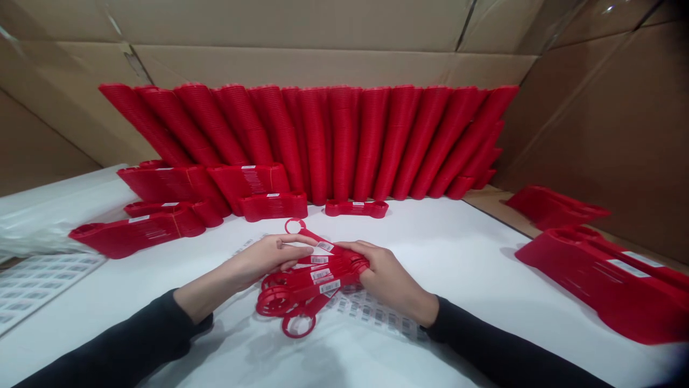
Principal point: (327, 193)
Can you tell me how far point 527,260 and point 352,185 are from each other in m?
0.37

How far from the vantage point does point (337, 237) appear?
0.36 metres

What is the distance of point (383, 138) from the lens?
0.38 meters

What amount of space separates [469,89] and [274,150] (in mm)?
414

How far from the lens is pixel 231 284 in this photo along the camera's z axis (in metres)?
0.18

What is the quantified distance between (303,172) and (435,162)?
333 millimetres

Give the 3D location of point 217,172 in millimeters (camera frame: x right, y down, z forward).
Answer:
(-220, -55, 341)

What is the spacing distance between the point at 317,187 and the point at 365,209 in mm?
141

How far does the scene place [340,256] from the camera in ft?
0.81

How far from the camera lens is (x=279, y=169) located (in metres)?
0.36

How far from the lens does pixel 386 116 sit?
0.36 m

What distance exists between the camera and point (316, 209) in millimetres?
455

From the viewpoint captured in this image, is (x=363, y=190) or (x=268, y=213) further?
(x=363, y=190)

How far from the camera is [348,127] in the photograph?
0.35 m

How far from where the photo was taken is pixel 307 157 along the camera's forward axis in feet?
1.31

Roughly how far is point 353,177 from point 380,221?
0.16 metres

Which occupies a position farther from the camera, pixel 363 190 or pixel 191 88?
pixel 363 190

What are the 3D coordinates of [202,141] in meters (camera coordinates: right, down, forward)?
(-0.244, -0.136, 0.334)

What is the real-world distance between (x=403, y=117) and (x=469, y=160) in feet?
0.77

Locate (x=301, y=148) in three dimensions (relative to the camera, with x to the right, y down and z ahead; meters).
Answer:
(-0.057, -0.133, 0.381)
